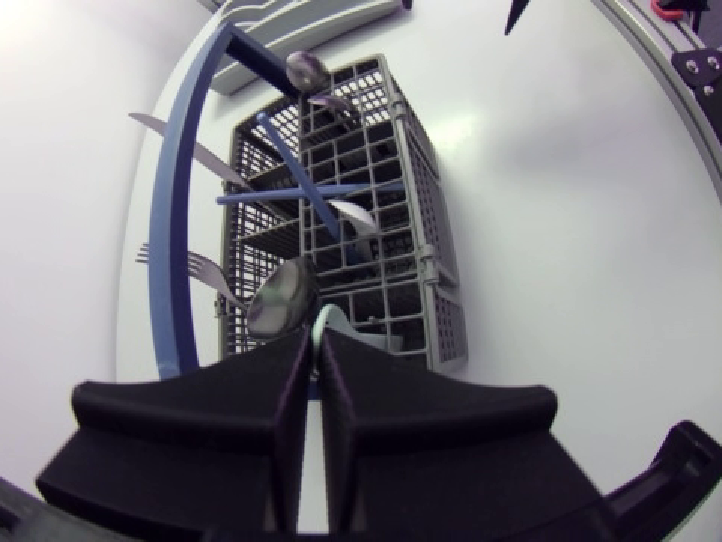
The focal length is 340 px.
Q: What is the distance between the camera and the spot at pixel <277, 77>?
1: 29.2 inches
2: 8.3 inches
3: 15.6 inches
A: 2
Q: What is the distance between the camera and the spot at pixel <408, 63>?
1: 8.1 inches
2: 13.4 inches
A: 2
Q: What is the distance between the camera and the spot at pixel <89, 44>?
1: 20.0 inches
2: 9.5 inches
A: 1
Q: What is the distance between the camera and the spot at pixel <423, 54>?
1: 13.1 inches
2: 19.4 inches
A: 1
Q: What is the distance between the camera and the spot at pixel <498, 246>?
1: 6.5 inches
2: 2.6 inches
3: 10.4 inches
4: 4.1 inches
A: 3
